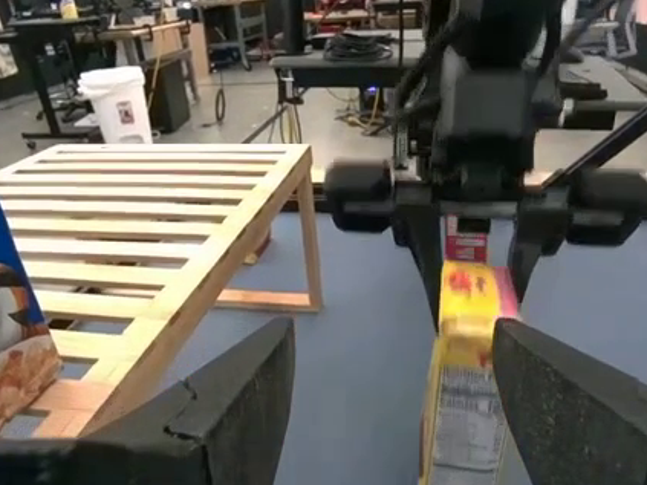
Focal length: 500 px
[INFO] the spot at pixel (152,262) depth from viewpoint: 27 cm
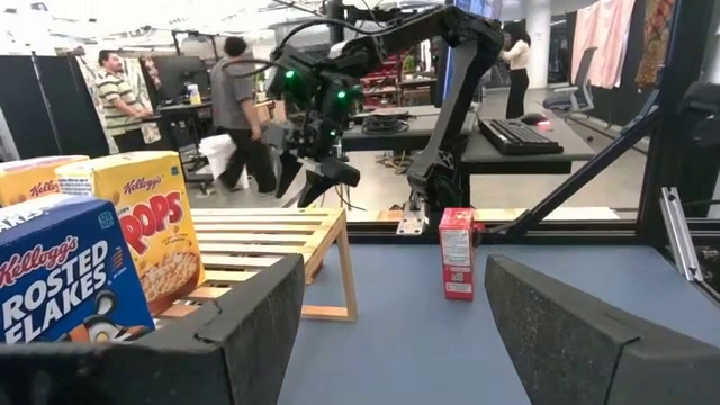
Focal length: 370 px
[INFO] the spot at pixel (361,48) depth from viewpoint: 54 cm
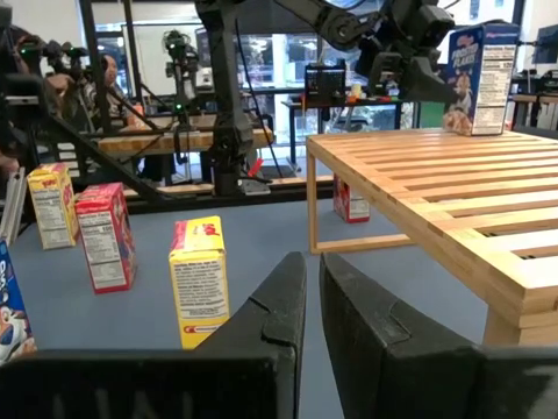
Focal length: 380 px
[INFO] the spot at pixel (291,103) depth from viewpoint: 380 cm
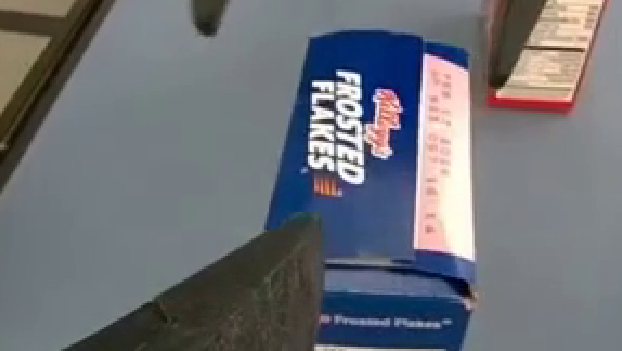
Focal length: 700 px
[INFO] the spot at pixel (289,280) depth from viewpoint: 9 cm
